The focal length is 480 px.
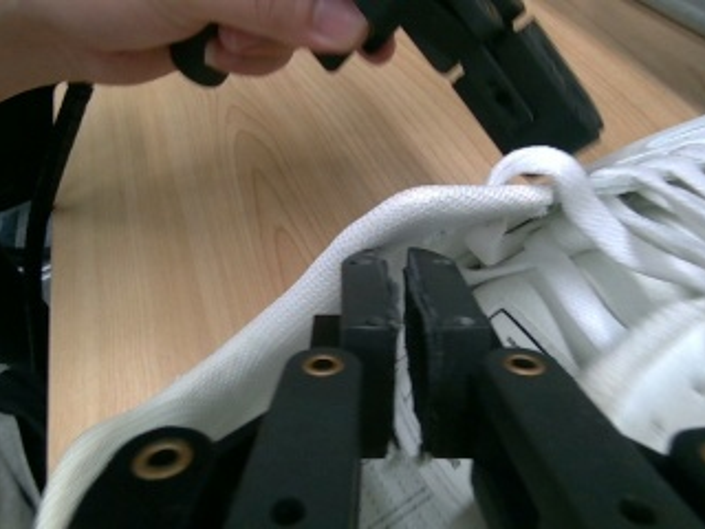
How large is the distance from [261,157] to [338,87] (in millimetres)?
69

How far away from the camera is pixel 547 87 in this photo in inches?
5.20

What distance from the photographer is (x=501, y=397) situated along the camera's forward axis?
65mm

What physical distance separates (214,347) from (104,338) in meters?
0.060

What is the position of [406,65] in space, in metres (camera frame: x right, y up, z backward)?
(0.033, 0.123, -0.295)

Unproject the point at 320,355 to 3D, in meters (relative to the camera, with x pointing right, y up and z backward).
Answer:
(-0.005, -0.014, -0.074)

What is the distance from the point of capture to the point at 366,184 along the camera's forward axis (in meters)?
0.246

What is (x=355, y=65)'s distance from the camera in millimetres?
306

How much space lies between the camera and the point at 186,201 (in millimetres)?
270

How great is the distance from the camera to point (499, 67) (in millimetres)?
131

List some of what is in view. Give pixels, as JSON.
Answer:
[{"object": "padded collar", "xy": [331, 287]}]

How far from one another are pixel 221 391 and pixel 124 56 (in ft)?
0.446

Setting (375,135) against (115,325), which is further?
(375,135)

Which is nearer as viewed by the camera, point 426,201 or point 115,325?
point 426,201

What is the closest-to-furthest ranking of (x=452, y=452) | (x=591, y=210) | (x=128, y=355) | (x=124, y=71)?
(x=452, y=452) → (x=591, y=210) → (x=124, y=71) → (x=128, y=355)

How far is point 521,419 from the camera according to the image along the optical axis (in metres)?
0.060

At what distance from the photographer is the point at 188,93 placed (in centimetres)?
33.2

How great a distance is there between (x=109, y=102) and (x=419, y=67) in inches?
8.93
